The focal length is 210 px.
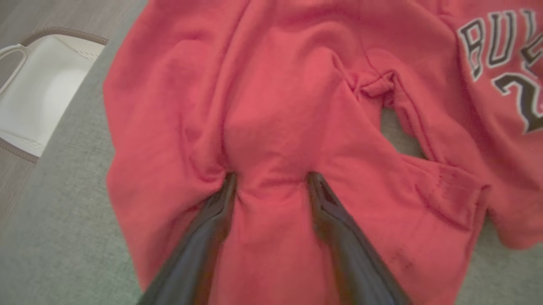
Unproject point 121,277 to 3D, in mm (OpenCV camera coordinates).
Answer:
(-72, 56, 96)

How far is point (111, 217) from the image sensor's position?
10.1 centimetres

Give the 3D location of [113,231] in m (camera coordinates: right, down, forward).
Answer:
(-0.078, 0.035, 0.100)

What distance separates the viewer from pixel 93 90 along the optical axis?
0.378ft

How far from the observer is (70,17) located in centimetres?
56.7

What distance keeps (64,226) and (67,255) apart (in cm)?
1.5

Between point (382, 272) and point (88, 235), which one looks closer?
point (382, 272)

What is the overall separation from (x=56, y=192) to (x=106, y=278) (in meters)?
0.055

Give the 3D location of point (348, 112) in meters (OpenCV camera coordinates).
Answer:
(0.037, -0.023, 0.099)

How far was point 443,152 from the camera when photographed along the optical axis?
3.74 inches

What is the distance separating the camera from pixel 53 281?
0.317 ft

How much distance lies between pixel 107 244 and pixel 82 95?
0.281 ft

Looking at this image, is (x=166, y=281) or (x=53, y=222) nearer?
(x=166, y=281)

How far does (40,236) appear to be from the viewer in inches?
4.00

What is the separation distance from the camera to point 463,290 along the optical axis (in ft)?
0.301

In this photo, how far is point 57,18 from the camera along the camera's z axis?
56.2 centimetres

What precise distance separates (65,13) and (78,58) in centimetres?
38.2

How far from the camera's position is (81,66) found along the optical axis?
39.5 centimetres

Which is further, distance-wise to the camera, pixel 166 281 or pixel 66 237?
pixel 66 237

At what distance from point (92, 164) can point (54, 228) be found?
3.8 centimetres

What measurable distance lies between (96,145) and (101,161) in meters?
0.010
